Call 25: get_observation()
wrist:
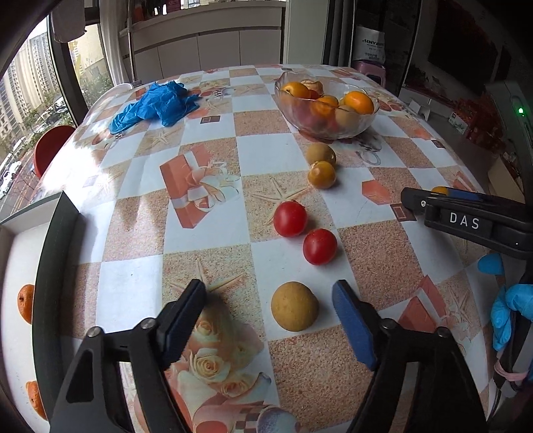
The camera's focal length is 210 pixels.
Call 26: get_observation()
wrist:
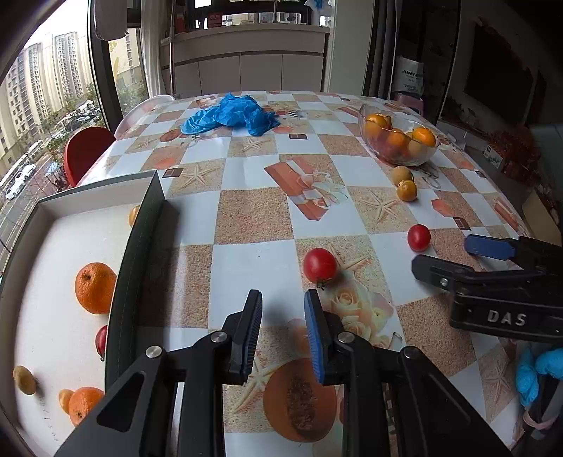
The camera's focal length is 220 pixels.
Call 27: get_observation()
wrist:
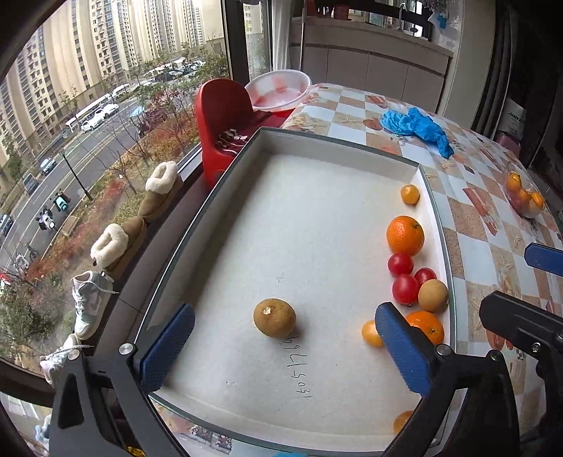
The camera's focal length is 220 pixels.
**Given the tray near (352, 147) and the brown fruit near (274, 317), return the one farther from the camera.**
tray

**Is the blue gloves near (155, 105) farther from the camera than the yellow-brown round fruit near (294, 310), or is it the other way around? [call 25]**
blue gloves

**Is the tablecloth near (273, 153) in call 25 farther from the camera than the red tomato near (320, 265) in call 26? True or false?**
True

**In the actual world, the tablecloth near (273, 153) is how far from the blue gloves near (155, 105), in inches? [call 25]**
7.3

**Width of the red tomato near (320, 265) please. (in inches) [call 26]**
0.9

